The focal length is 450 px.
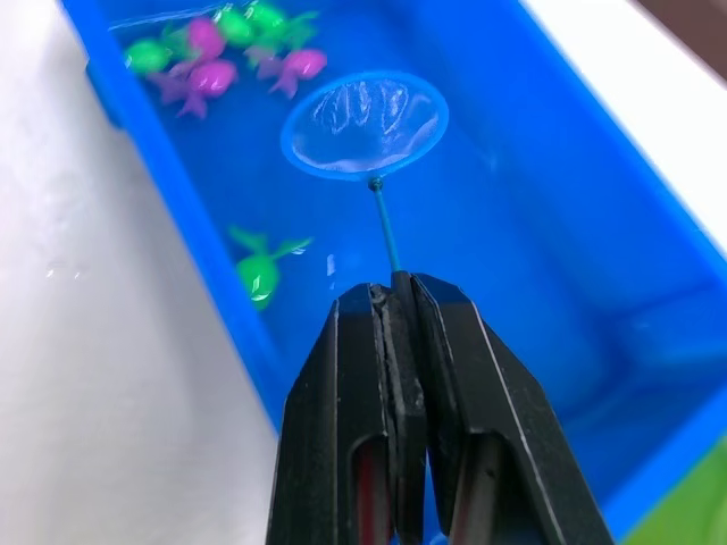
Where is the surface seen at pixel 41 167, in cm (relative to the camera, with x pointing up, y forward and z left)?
(5.0, 21.5, 15.8)

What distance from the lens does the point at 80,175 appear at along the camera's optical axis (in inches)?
8.55

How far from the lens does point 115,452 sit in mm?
178

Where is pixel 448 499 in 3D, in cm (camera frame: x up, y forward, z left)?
(-3.3, 6.3, -1.2)

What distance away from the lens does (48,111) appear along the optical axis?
227 mm

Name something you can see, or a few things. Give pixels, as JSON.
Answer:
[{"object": "net", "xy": [364, 125]}]

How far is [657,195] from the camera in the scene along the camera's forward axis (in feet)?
0.615

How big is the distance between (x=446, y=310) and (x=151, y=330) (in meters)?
0.166

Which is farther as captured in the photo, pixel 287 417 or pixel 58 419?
pixel 58 419

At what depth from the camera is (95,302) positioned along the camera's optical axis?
0.198m

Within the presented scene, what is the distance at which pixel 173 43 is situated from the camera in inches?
8.82

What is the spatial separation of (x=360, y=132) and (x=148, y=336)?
0.427ft

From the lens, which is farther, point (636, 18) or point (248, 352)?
point (636, 18)

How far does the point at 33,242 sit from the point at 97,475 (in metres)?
0.108

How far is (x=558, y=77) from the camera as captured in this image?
0.202m

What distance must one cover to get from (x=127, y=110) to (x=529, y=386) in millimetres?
154

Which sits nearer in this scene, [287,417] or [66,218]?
[287,417]

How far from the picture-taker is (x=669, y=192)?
18.7 centimetres
